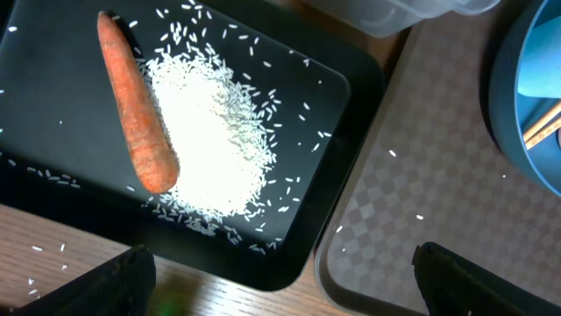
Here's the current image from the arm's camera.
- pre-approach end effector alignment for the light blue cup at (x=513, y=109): 7 inches right, then 1 inch up
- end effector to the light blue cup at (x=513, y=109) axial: 5 inches
